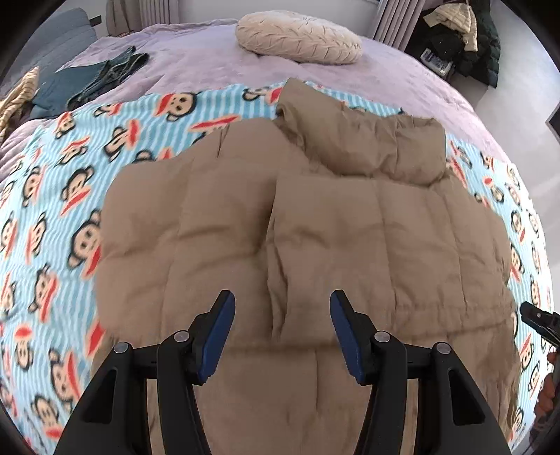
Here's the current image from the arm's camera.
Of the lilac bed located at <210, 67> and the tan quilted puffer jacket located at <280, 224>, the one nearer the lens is the tan quilted puffer jacket.
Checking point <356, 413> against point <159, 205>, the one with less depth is point <356, 413>.
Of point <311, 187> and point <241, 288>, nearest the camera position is point <241, 288>.
